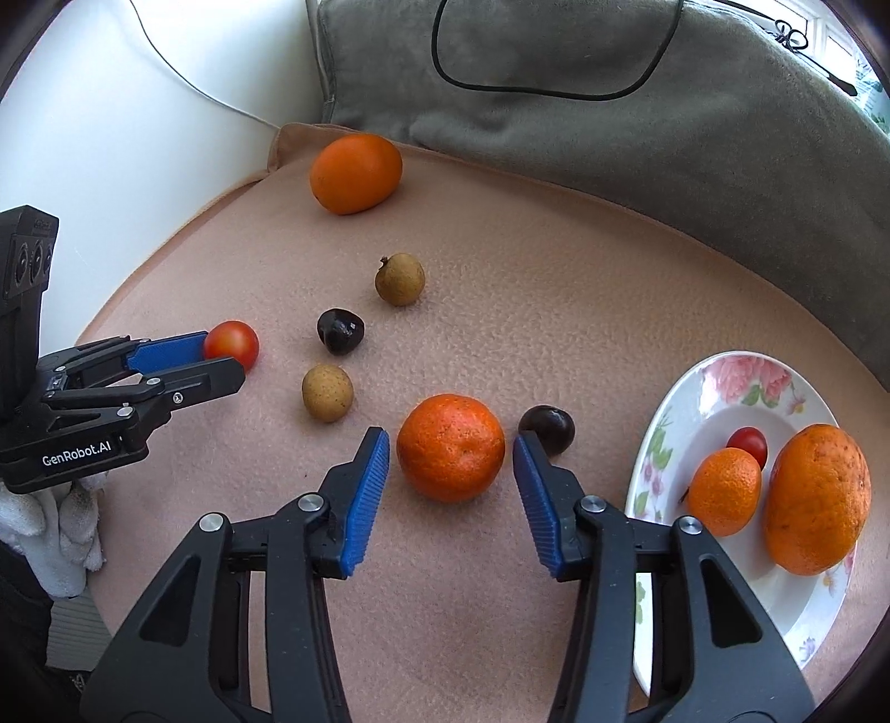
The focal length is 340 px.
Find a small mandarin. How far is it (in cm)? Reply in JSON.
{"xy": [723, 490], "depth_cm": 9.1}
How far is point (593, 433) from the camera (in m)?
0.141
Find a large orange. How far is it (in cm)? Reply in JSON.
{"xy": [356, 174], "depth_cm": 22.2}
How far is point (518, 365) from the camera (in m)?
0.164
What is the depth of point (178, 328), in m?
0.190
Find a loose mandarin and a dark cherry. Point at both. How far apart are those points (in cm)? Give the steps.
Loose mandarin: pixel (451, 446), depth ≈ 11.3 cm
Dark cherry: pixel (548, 429), depth ≈ 12.8 cm
Difference in the image plane ≈ 3.8 cm
Depth difference = 12.8 - 11.3 = 1.5 cm
Total distance = sqrt(difference in the image plane^2 + depth difference^2) = sqrt(3.8^2 + 1.5^2) = 4.1 cm
